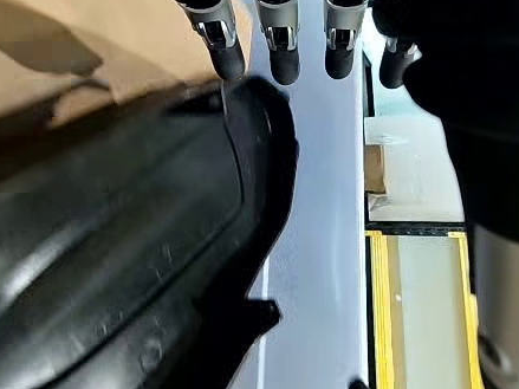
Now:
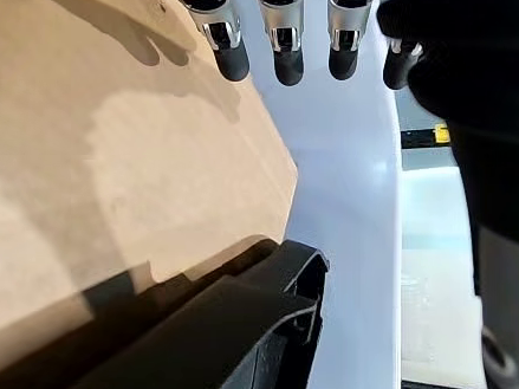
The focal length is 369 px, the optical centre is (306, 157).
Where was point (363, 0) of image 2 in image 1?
on the gripper
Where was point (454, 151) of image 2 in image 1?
on the gripper
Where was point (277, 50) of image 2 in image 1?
on the gripper
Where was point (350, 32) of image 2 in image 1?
on the gripper
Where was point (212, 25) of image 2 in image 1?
on the gripper
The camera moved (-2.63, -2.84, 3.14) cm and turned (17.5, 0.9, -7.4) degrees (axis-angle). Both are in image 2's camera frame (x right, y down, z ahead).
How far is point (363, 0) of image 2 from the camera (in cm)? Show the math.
In image 1: it moves with the camera, so can't triangulate
Depth ≈ 13.5 cm
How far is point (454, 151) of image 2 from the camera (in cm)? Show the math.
In image 1: it moves with the camera, so can't triangulate
Depth ≈ 6.6 cm
